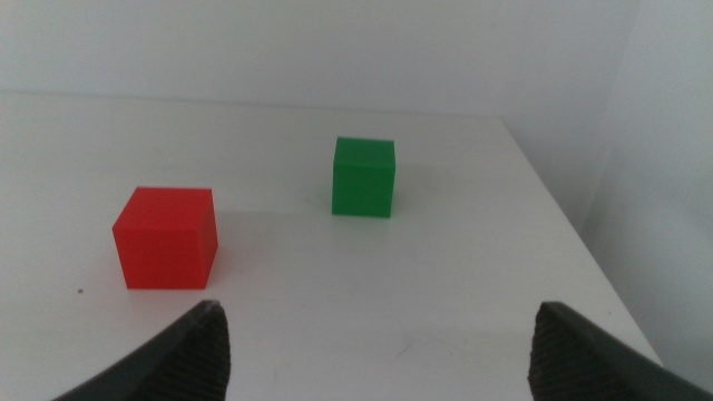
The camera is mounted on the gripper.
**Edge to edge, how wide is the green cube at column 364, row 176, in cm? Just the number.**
5.0

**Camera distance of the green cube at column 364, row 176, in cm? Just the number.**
41.6

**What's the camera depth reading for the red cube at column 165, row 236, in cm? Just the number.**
32.0

